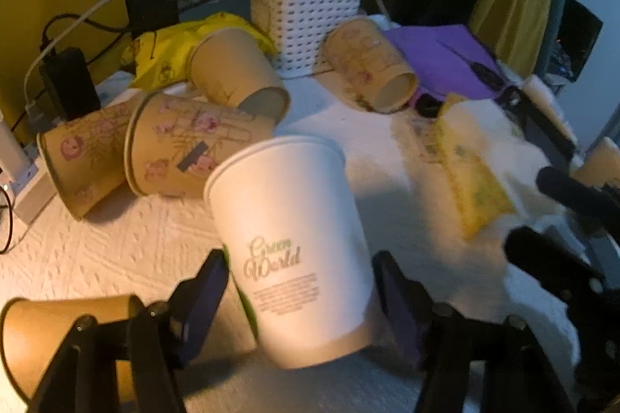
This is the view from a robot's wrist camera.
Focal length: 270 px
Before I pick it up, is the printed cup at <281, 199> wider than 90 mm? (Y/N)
N
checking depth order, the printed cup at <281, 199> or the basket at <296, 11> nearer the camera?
printed cup
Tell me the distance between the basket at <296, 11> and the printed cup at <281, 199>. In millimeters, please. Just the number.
199
